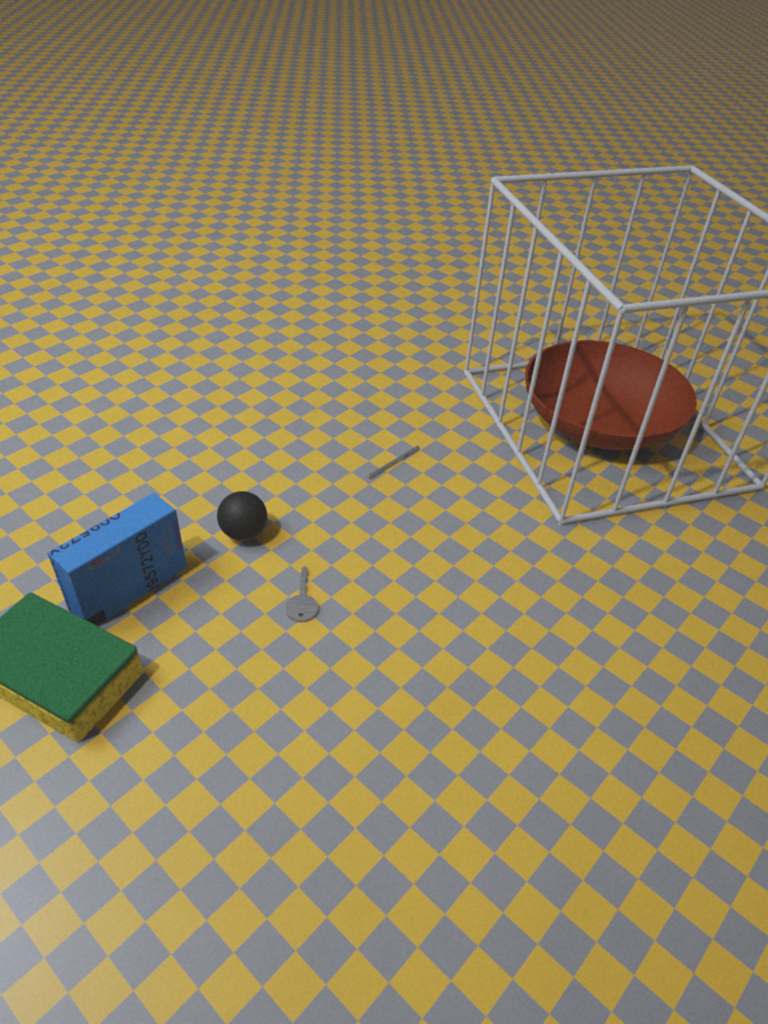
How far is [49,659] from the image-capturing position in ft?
1.733

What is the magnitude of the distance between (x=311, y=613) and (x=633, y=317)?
631 millimetres

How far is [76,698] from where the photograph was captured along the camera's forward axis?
507 mm

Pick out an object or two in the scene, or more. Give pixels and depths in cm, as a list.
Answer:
- box (119, 559): 57.1 cm
- key (302, 603): 61.0 cm

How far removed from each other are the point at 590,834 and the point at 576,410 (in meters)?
0.464

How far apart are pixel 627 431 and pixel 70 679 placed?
57.9 centimetres

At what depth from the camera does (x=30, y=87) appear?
156.7 centimetres

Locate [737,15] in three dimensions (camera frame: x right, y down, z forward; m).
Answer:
(1.147, -1.611, 2.475)

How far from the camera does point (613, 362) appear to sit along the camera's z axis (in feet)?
2.785

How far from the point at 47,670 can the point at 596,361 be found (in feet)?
2.083

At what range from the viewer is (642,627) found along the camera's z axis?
61.3cm

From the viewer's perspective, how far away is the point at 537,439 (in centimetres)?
78.7

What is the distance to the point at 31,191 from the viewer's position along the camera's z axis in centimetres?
118.4

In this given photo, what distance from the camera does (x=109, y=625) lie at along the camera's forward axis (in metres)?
0.590

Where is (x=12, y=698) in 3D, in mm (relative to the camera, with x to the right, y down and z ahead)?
(-255, 128, 524)

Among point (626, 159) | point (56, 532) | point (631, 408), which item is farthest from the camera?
point (626, 159)

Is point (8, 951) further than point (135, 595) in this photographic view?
No
